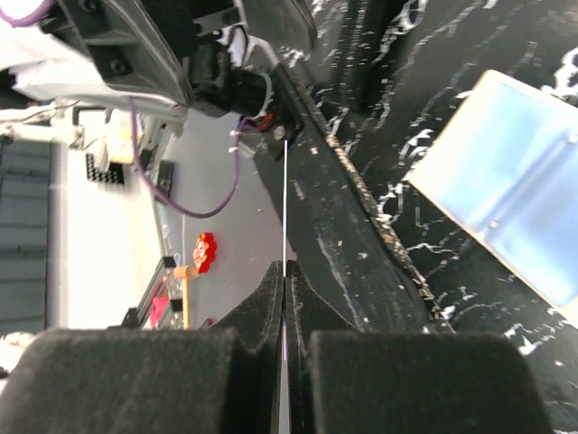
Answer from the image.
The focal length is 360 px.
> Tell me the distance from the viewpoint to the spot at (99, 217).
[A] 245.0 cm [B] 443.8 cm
[A]
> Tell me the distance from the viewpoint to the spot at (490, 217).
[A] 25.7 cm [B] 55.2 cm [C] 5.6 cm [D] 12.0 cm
[A]
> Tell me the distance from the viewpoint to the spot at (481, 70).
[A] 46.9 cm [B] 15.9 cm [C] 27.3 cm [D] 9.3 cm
[C]
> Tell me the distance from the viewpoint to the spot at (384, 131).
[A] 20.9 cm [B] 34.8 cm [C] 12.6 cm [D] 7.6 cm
[B]
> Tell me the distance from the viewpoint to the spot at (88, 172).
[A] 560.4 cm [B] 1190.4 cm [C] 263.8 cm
[C]
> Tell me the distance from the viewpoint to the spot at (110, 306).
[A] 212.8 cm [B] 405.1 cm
[A]
